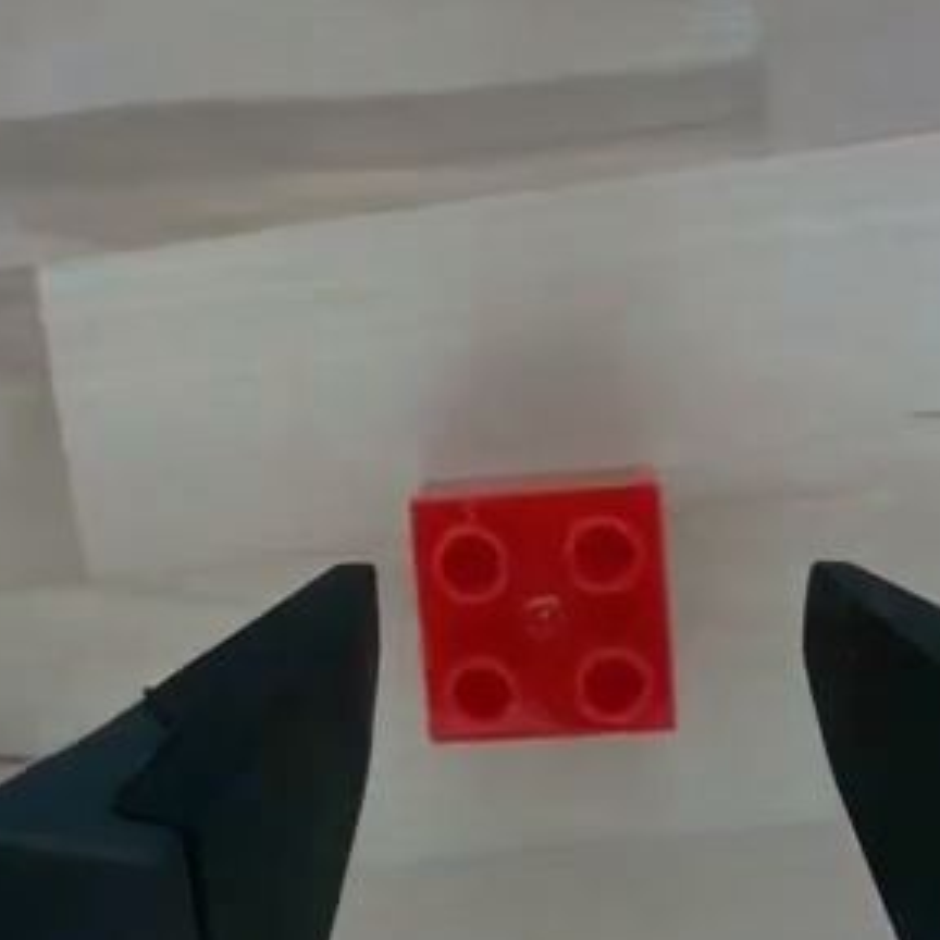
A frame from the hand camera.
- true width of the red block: 3 cm
